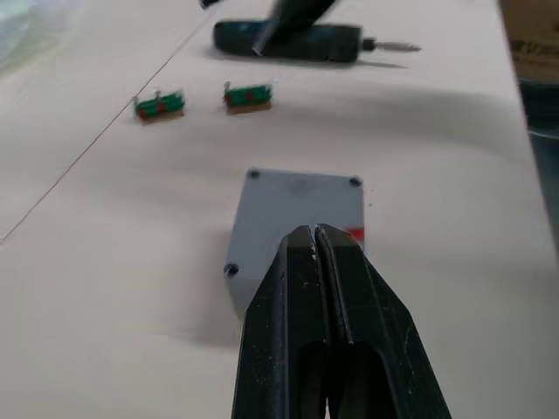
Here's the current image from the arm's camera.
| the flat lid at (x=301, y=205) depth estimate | 0.206 metres |
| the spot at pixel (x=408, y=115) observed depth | 0.344 metres |
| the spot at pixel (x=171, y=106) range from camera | 0.344 metres |
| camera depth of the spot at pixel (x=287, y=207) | 0.205 metres |
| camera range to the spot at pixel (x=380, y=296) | 0.066 metres |
